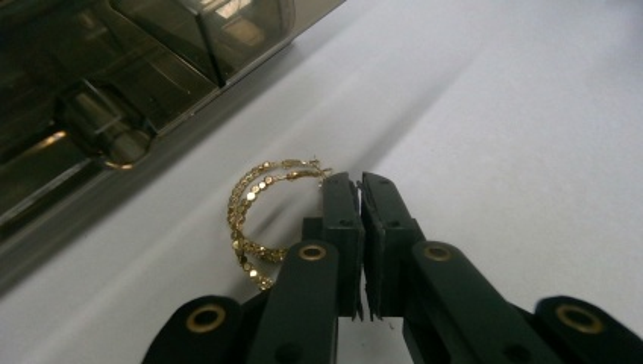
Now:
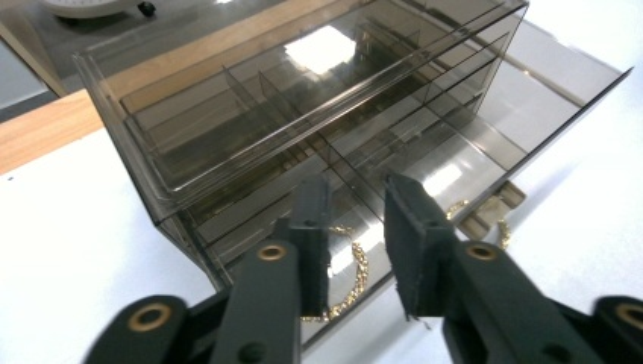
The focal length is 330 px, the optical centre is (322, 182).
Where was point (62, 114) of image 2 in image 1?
out of view
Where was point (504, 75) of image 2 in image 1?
out of view
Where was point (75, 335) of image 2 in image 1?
out of view
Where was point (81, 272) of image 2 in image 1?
out of view
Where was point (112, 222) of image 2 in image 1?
out of view
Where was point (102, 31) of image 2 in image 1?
out of view
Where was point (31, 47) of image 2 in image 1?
out of view
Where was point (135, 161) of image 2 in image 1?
out of view
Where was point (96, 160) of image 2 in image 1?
out of view
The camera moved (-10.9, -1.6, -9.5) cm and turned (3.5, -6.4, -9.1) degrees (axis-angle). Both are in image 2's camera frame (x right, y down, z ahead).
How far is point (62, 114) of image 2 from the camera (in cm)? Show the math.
Same point in image 1: out of view, so can't triangulate
Depth by eye ≈ 33.1 cm
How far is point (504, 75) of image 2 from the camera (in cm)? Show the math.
Same point in image 1: out of view, so can't triangulate
Depth by eye ≈ 22.8 cm
